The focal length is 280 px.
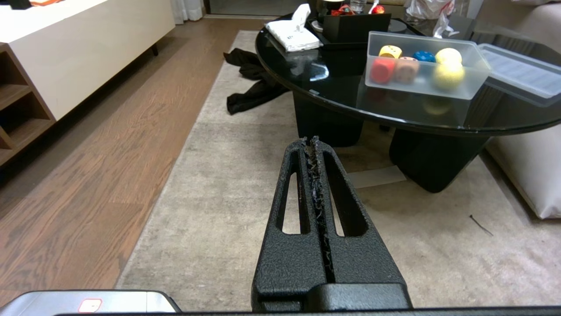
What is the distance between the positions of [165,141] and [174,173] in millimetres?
208

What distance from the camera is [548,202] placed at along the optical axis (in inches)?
34.64

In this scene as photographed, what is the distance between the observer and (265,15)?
2578mm

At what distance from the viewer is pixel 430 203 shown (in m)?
0.959

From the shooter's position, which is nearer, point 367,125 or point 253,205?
point 253,205

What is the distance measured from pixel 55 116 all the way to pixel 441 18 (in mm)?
1467

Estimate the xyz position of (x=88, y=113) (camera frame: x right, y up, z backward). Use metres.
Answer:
(-0.922, 0.198, -1.359)

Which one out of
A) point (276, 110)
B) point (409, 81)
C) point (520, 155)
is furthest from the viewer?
point (276, 110)

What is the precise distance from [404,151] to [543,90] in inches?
16.39

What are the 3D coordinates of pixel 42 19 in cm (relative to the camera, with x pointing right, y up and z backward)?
(-88.7, 50.1, -106.0)

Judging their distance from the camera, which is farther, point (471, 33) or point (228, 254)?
point (471, 33)

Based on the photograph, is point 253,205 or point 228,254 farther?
point 253,205

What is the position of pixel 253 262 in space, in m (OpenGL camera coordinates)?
(-0.079, -0.292, -0.779)

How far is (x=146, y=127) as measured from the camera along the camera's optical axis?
4.193 ft

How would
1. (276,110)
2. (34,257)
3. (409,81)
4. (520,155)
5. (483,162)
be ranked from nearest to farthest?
(409,81) → (34,257) → (520,155) → (483,162) → (276,110)

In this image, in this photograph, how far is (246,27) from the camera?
2362mm

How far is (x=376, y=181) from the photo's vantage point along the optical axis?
3.375 ft

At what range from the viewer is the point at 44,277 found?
76.2 cm

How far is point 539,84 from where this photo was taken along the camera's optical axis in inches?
27.62

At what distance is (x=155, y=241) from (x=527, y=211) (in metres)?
1.195

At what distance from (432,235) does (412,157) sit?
270 mm

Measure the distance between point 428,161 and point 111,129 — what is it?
4.220ft

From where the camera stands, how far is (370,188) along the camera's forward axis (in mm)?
1006
